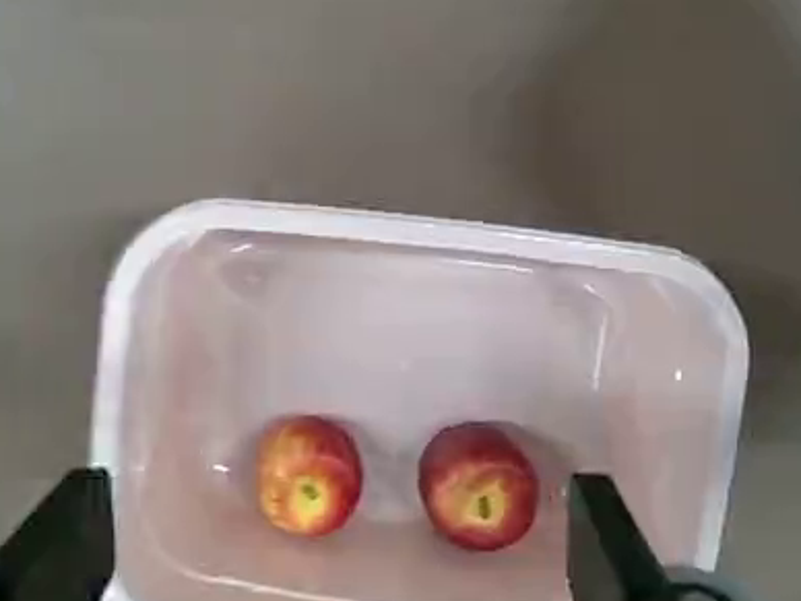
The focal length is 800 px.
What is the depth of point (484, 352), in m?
0.55
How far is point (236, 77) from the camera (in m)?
0.52
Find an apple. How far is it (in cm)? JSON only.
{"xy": [477, 482], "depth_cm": 48.6}
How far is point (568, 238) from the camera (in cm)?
40.7
